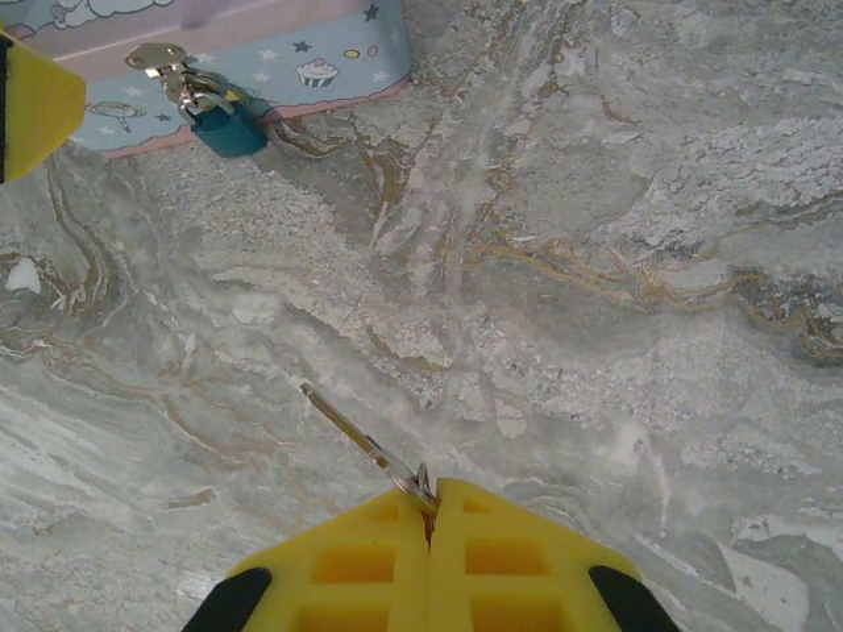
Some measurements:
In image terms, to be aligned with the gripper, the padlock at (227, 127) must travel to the right.
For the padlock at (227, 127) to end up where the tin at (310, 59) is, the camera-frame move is 3.9 cm to the right, 1.9 cm up and 1.9 cm back.
